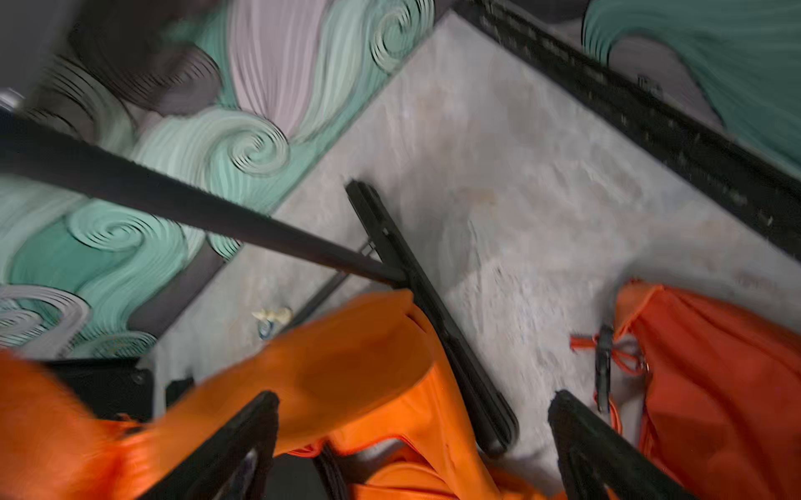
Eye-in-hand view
how much to move the arm left or right and up or down so it lines up with the orange fabric bag located at x=721, y=413
[A] 208 mm right; 89 mm down [B] 208 mm right; 89 mm up [C] 208 mm left; 89 mm up [D] 208 mm left; 89 mm down
A
Would a 90 mm advance of the TCP along its approach vector fall short of the orange fabric bag located at x=721, y=413?
[A] No [B] Yes
A
